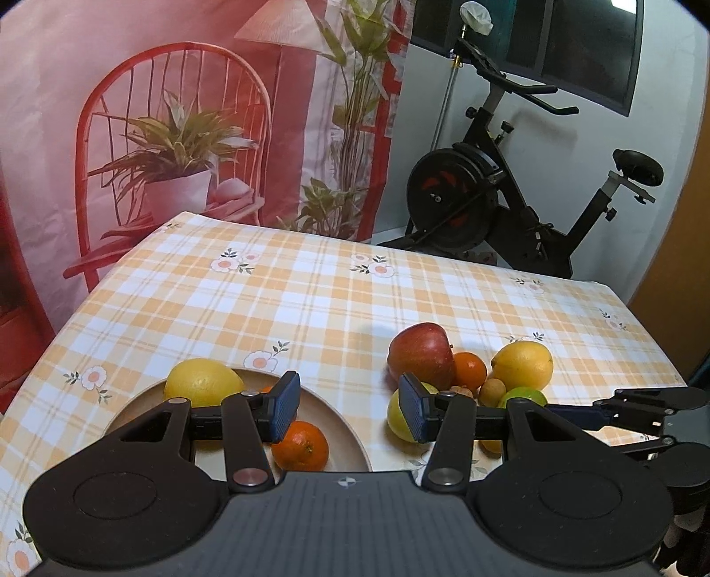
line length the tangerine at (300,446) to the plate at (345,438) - 4.0 cm
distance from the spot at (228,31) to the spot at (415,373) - 61.5 cm
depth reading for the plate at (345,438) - 22.3 cm
